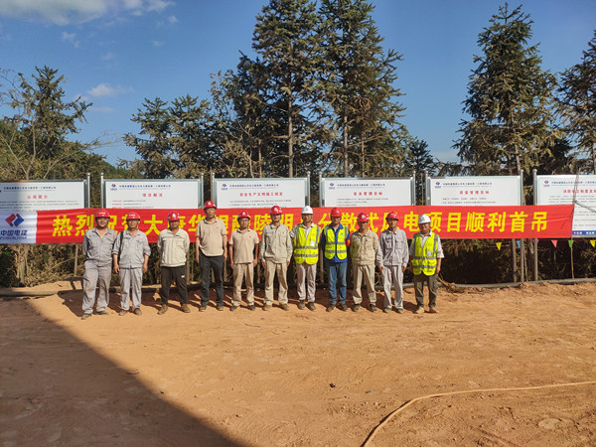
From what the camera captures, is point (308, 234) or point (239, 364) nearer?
point (239, 364)

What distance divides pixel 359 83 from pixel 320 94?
6.49ft

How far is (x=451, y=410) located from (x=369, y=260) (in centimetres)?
403

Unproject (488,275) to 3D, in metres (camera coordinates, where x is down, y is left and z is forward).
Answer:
(1.62, -5.90, 12.38)

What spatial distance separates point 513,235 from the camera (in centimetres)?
880

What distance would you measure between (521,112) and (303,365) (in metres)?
15.3

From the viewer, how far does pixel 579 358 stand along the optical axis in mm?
4953

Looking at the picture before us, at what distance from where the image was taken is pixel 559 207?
8.88 m

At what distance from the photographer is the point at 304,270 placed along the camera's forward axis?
24.9ft

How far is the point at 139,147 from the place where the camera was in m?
22.0

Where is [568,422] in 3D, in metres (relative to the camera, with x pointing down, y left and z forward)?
(1.68, -2.28, 3.36)

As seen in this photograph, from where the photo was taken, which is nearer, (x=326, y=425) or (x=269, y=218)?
(x=326, y=425)

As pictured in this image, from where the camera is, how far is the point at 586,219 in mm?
8930

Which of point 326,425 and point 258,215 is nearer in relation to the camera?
point 326,425

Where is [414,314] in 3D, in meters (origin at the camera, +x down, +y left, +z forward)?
(1.66, -2.13, 7.27)

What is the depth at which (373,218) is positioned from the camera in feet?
28.2

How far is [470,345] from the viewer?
5453 millimetres

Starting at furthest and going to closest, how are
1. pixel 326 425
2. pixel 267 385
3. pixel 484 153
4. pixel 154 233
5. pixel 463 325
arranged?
1. pixel 484 153
2. pixel 154 233
3. pixel 463 325
4. pixel 267 385
5. pixel 326 425

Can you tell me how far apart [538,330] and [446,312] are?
1.54 m

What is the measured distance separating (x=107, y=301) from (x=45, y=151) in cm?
1828

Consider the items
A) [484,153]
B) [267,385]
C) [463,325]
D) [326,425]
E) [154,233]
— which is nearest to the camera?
[326,425]

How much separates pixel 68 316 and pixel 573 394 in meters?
7.44

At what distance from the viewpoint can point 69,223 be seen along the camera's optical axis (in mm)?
8414
